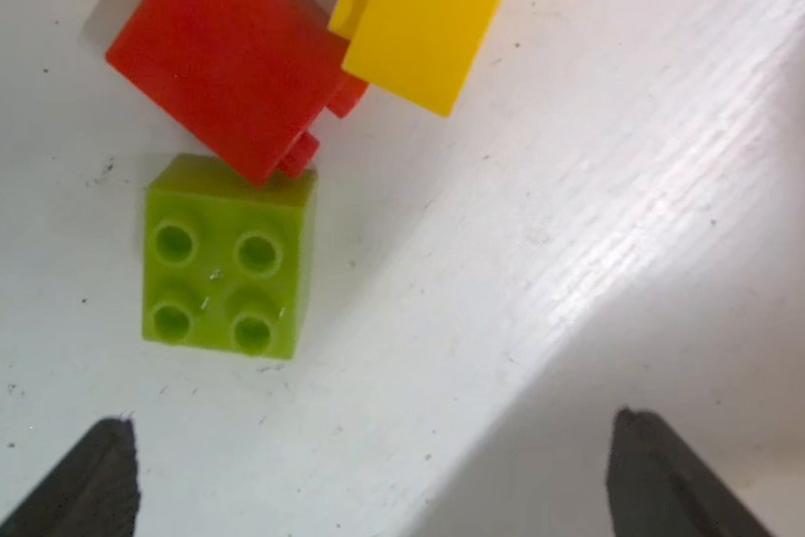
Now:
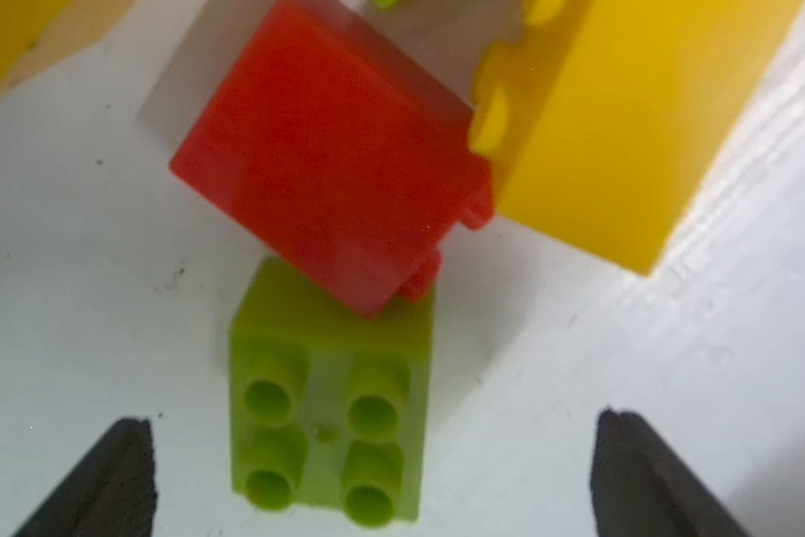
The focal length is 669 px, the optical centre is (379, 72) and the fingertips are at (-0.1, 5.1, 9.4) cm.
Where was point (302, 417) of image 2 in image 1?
[201, 261]
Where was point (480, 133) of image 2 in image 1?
[334, 13]
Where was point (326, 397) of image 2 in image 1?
[221, 242]
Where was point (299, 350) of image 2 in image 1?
[201, 205]
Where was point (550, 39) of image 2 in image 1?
out of view
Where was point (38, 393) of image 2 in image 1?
out of view
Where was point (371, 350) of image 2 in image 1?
[259, 207]
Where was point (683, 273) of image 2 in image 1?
[508, 168]
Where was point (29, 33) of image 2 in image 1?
out of view
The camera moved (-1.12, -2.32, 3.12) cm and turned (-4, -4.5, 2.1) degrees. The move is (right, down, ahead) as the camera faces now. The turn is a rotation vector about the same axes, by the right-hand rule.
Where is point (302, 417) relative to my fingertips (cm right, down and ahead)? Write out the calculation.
Same point in image 1: (201, 261)
Lens distortion: small
With the camera's turn undone = (201, 261) rotated by (4, 4.5, -2.1) degrees = (265, 214)
Shift in y = 214 − 417 = -203 px
Pixels from centre = 214 − 72 = 142 px
Depth = (focal length × move down − pixels from centre × move ahead) / shift = (669 × (-2.32) − 142 × 3.12) / (-203) = (-1552.08 − 443.04) / (-203) = -1995.12 / (-203) = 9.8 cm
Right of the camera ≈ -1.1 cm
Down from the camera ≈ 4.7 cm
From the fingertips = (right, down, depth) − fingertips = (-1.1, 4.7, 9.8) − (-0.1, 5.1, 9.4) = (-1.0, -0.4, 0.4) cm
Is that point where the fingertips would close? maybe
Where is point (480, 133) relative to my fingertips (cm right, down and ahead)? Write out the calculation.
Same point in image 1: (334, 13)
Lens distortion: small
With the camera's turn undone = (334, 13) rotated by (4, 4.5, -2.1) degrees = (383, -34)
Shift in y = -34 − 133 = -167 px
Pixels from centre = -34 − 72 = -106 px
Depth = (focal length × move down − pixels from centre × move ahead) / shift = (669 × (-2.32) − (-106) × 3.12) / (-167) = (-1552.08 − (-330.72)) / (-167) = -1221.36 / (-167) = 7.3 cm
Right of the camera = (x − centre x) × depth / focal length = (480 − 379) × 7.3 / 669 = 1.1 cm
Down from the camera = (y − centre y) × depth / focal length = (133 − 72) × 7.3 / 669 = 0.7 cm
From the fingertips = (right, down, depth) − fingertips = (1.1, 0.7, 7.3) − (-0.1, 5.1, 9.4) = (1.2, -4.4, -2.1) cm
Is that point where the fingertips would close? no
